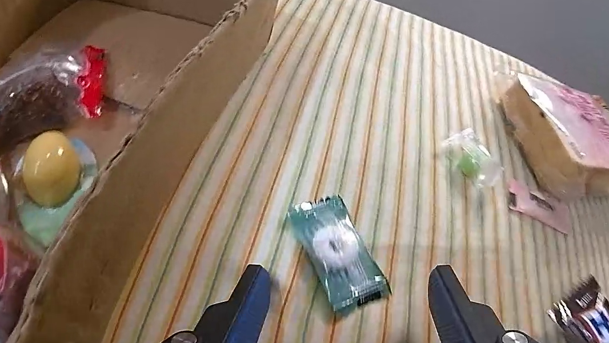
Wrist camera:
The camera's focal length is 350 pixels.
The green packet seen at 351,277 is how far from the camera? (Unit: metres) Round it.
0.13 metres
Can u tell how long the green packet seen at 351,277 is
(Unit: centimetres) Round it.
5 centimetres
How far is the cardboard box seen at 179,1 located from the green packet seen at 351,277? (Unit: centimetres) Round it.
18 centimetres
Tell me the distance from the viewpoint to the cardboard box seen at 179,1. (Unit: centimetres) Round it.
17 centimetres
